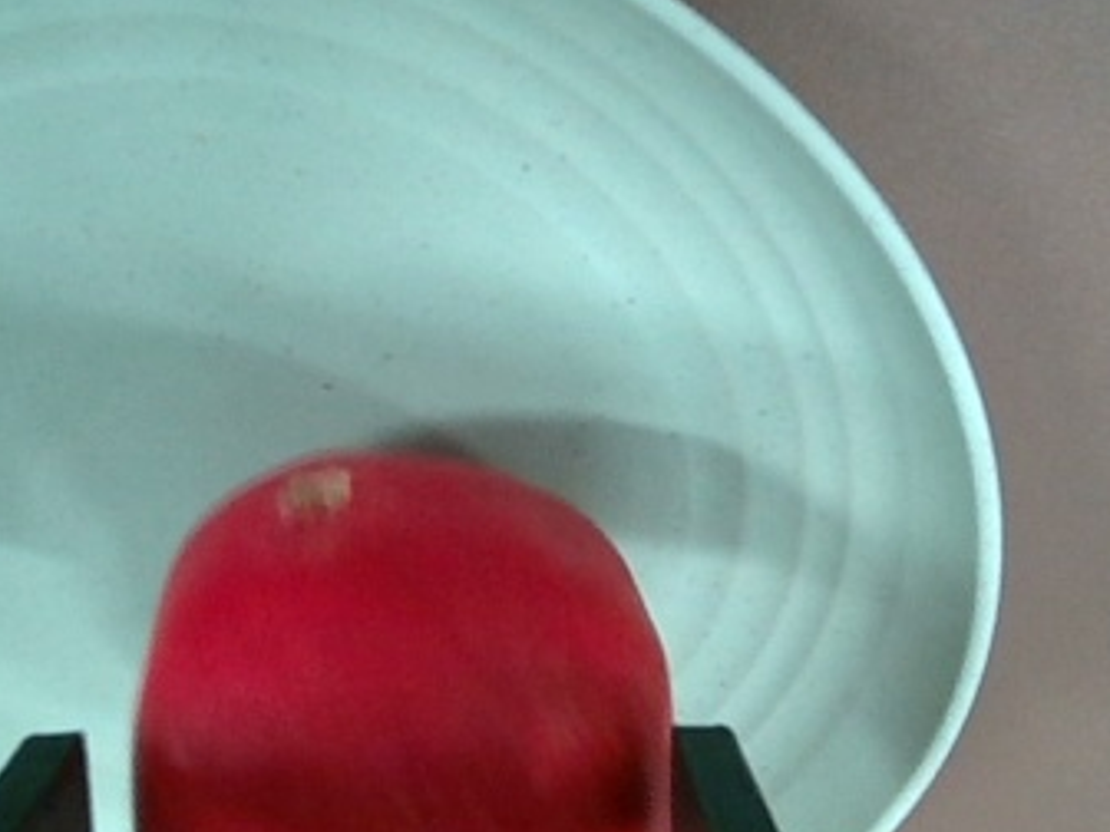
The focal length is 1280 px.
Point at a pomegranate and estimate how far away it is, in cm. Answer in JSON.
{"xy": [401, 757], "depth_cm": 13.2}
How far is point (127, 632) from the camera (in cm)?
21.3
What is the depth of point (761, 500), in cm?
18.1
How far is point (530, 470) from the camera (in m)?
0.186
